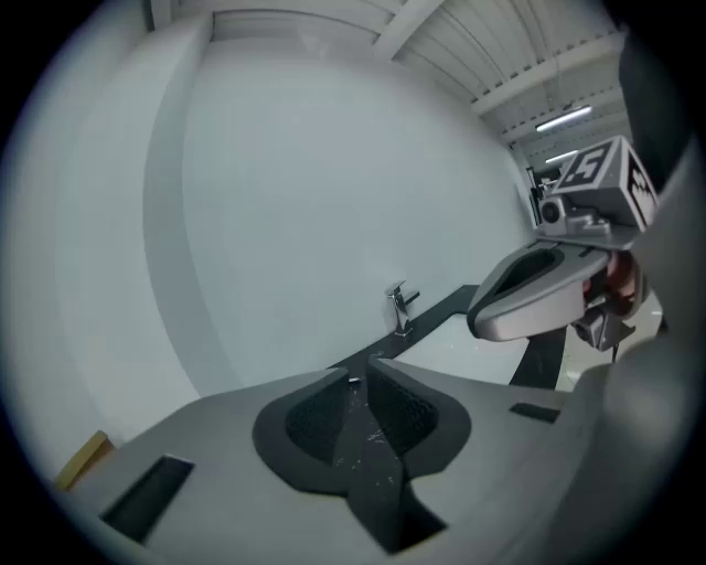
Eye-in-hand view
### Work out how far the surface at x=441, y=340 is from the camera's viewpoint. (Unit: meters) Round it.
approx. 0.52 m

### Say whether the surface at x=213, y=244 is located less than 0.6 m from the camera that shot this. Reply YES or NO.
YES

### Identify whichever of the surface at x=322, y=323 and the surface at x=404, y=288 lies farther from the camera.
the surface at x=404, y=288

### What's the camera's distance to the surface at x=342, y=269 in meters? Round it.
approx. 0.56 m

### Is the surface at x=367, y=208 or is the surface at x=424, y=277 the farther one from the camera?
the surface at x=424, y=277

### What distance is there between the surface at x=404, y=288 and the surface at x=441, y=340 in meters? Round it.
approx. 0.25 m

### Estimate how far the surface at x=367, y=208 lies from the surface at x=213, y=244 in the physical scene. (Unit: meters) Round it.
approx. 0.53 m

